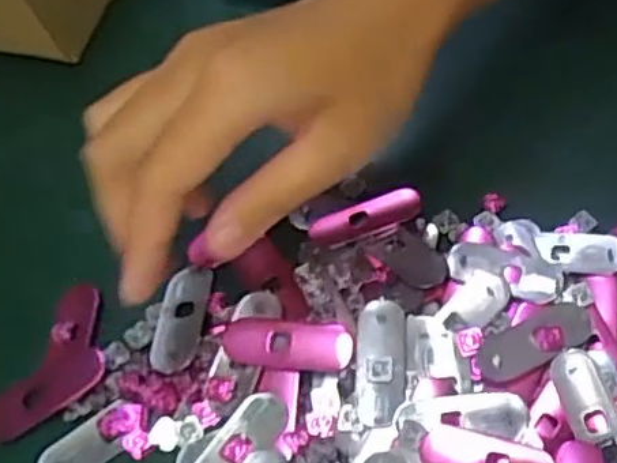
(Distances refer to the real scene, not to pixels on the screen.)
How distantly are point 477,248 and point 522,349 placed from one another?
0.05 m

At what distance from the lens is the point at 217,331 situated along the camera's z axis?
0.33 metres

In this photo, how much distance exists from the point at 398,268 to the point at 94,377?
0.407 feet

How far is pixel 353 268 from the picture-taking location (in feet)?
1.08

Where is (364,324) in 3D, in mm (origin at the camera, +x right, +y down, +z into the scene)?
(23, 37, 306)

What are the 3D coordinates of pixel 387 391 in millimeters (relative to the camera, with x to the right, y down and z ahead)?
(30, 61, 290)

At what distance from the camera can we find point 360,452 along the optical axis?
285 millimetres

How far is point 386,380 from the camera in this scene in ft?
0.96

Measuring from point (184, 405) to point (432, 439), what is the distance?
0.10 meters

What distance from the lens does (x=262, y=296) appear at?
1.055ft

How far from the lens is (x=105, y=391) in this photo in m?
0.33

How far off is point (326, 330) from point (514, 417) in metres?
0.08

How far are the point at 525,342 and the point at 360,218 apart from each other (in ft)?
0.32

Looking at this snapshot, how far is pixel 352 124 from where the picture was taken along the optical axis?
0.931 ft

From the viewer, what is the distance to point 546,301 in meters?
0.29

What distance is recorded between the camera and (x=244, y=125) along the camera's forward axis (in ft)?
0.89

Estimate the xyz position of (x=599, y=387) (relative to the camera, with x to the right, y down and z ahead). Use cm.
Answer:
(10.8, 5.8, 26.9)
